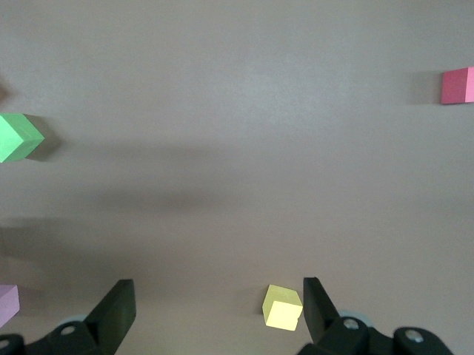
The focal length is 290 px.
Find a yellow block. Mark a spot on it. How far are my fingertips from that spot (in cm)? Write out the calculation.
Where the fingertips would meet: pixel (219, 282), depth ≈ 16.4 cm
Yellow block: pixel (283, 308), depth ≈ 57.1 cm
Ahead = object depth − fingertip depth = 57.1 − 16.4 = 40.7 cm
Right of the fingertips ≈ 10.0 cm
Down from the fingertips ≈ 20.0 cm
Straight-line distance = √(ahead² + right² + down²) = √(40.7² + 10.0² + 20.0²) = 46.4 cm
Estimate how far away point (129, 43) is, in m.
0.51
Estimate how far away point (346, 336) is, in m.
0.10
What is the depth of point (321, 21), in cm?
51.8
